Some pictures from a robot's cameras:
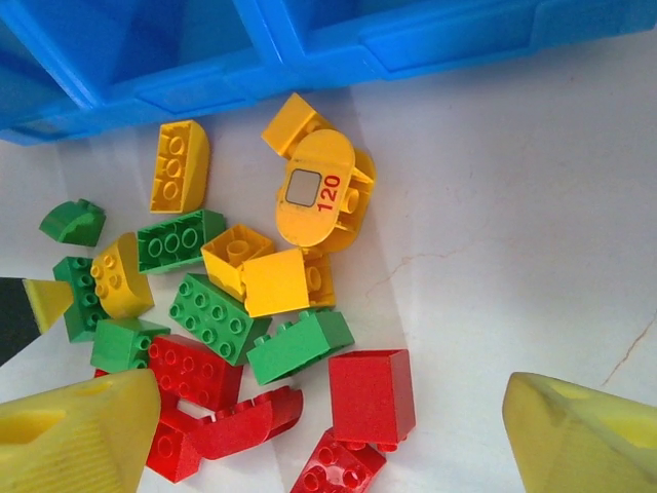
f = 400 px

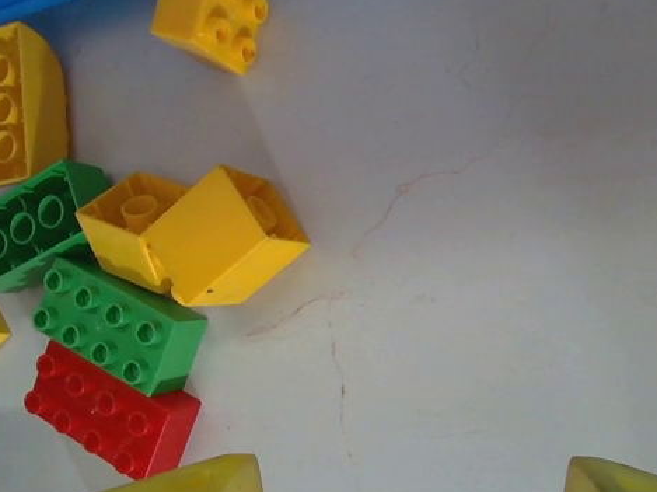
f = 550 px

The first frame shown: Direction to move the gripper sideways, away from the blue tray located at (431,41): left.
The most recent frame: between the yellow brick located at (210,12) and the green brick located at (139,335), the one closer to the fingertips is the green brick.
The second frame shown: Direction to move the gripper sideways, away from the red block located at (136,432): right.
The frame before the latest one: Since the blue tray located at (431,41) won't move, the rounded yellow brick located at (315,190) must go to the right in the image to meet it.
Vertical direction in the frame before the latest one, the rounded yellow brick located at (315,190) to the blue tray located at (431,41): up.
